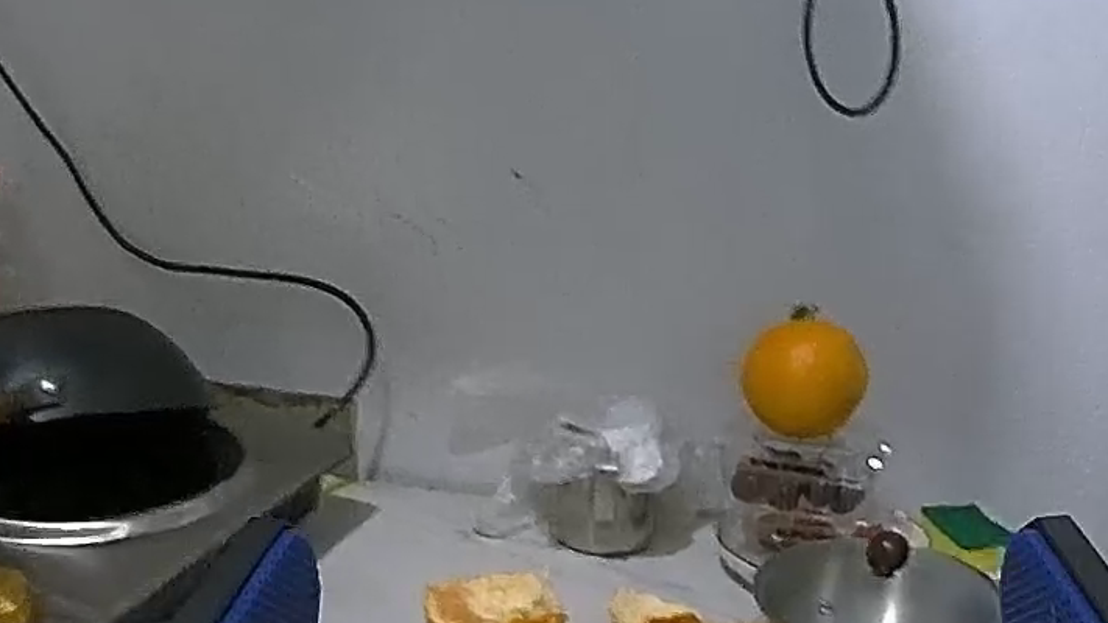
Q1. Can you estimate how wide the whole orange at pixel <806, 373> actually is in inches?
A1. 3.6

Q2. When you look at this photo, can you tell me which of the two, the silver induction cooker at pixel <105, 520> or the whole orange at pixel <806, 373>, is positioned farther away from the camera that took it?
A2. whole orange

